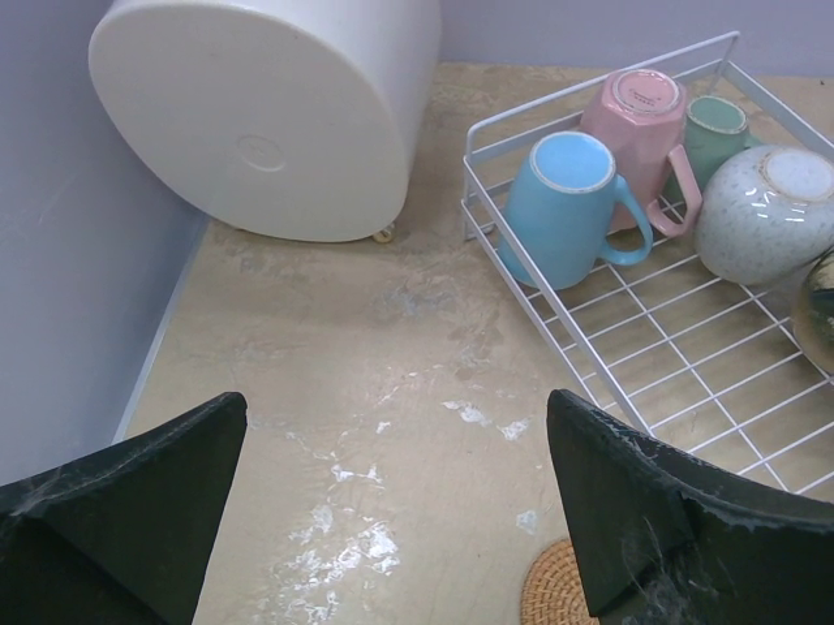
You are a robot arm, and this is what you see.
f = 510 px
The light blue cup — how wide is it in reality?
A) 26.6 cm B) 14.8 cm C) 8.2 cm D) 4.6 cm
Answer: C) 8.2 cm
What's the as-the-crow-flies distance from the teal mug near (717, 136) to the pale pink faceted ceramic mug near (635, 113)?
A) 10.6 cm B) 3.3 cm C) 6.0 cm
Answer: A) 10.6 cm
